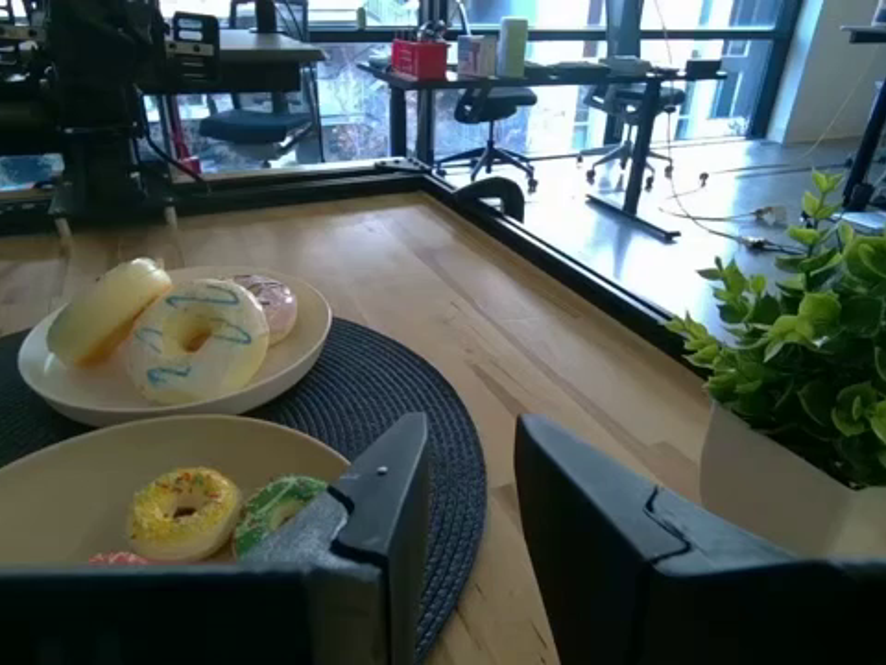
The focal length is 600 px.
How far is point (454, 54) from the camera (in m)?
2.552
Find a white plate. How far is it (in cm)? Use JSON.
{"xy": [104, 405], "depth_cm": 34.7}
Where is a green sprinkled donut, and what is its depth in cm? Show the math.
Location: (285, 497)
Opposite edges: (235, 536), (307, 477)
Span in the image = √((307 - 235)² + (536 - 477)²) = 93 px
Actual span ≈ 3.9 cm
Depth = focal length × actual span / span in the image = 600 × 3.9 / 93 = 25.2 cm
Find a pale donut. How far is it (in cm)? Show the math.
Location: (91, 324)
Opposite edges: (59, 358), (154, 263)
Span in the image = √((154 - 59)² + (358 - 263)²) = 134 px
Actual span ≈ 8.0 cm
Depth = focal length × actual span / span in the image = 600 × 8.0 / 134 = 35.8 cm
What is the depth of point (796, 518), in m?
0.236
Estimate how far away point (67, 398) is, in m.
0.345
